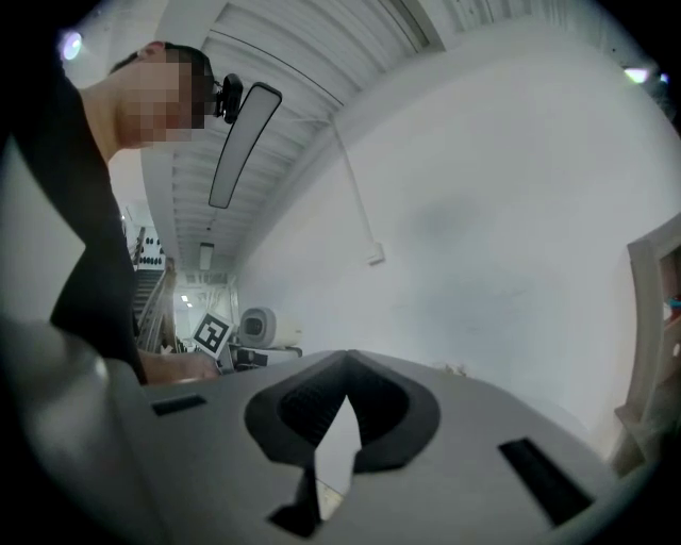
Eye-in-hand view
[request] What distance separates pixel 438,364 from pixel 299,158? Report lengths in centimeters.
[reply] 187.7 cm
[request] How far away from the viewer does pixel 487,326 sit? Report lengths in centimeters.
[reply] 43.8 cm
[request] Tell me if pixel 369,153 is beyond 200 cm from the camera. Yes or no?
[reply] no
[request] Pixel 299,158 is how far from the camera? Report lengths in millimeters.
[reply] 1357 mm
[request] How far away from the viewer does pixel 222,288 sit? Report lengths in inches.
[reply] 166.4 in
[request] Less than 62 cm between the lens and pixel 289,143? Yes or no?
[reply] no
